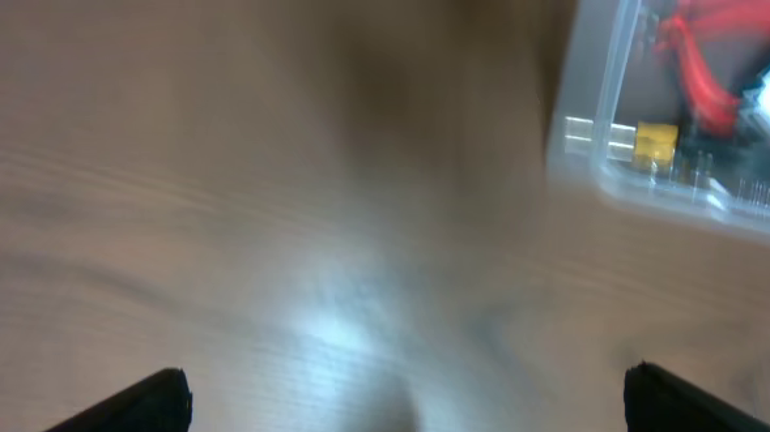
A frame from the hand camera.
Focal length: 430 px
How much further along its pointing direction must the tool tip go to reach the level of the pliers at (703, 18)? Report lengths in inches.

Roughly 10 in ahead of the tips.

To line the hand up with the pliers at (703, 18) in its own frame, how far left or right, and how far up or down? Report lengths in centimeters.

The alignment correction needed for the pliers at (703, 18) in the gripper's frame is 19 cm right and 8 cm up.

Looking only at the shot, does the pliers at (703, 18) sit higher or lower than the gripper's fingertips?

In the shot, the pliers at (703, 18) appears higher than the gripper's fingertips.

